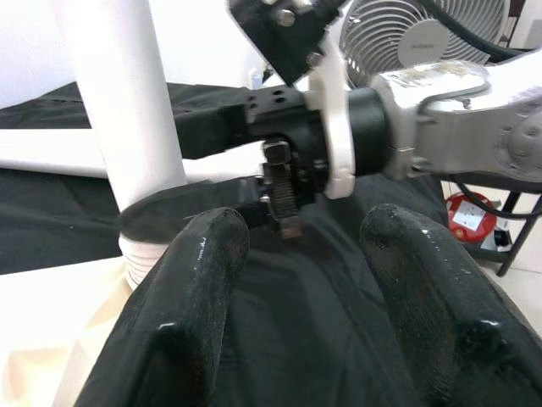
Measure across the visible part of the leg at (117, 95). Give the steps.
Actual size ≈ 3.8 cm
Edge pixels: (85, 106), (164, 80)
Apparent size = sqrt((164 - 85)^2 + (106 - 80)^2) = 83 px
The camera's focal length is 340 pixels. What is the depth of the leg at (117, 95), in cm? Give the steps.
Depth = focal length * actual size / apparent size = 340 * 3.8 / 83 = 15.6 cm
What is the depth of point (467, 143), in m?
0.169
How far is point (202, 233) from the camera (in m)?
0.076
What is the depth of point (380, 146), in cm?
17.4
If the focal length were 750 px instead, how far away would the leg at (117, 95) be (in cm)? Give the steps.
Depth = focal length * actual size / apparent size = 750 * 3.8 / 83 = 34.3 cm
